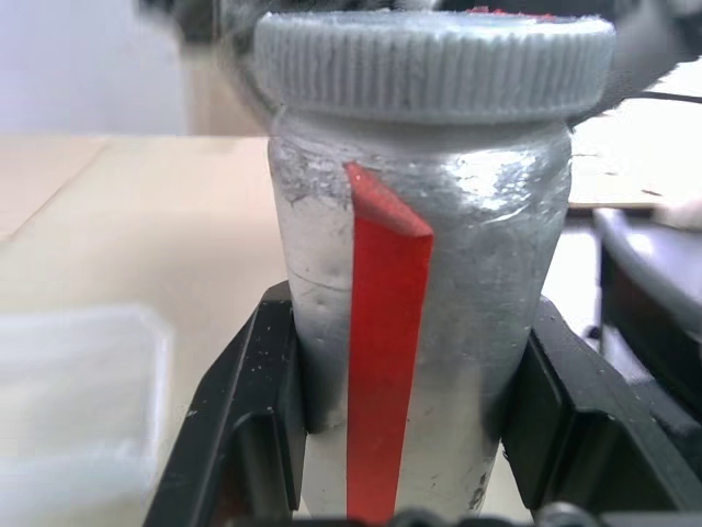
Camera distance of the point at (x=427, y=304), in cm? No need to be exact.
6 centimetres

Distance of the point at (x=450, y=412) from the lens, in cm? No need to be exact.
7 centimetres

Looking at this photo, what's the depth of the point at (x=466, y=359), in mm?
62 millimetres

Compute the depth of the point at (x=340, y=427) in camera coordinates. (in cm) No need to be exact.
7 centimetres

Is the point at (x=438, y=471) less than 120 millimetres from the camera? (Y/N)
Y

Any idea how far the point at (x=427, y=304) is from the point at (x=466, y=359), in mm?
12 millimetres

